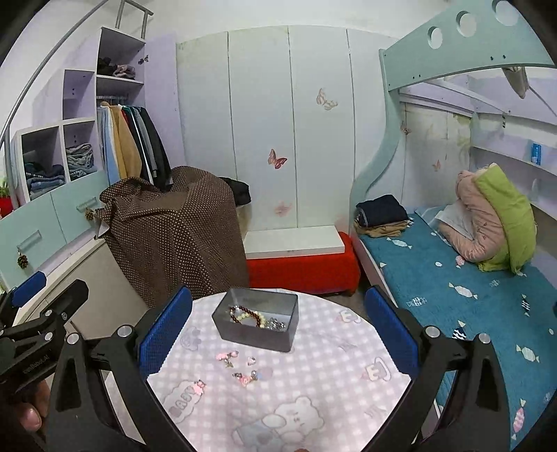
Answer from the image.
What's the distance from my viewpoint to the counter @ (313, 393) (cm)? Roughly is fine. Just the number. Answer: 26
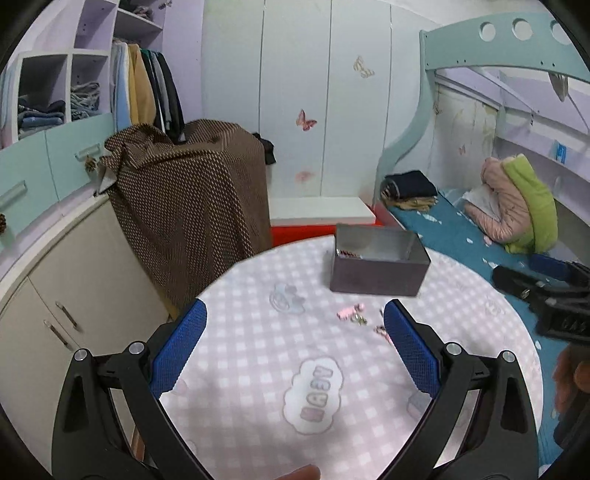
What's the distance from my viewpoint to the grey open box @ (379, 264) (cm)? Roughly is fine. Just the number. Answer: 29
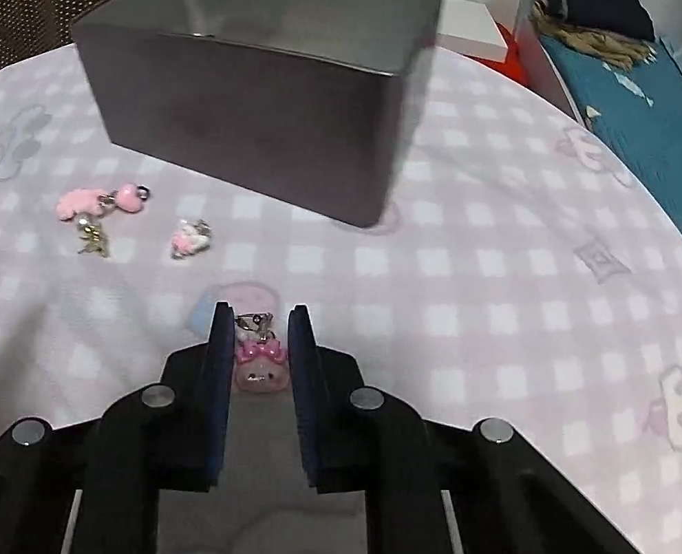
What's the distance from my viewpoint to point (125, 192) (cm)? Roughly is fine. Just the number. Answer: 16
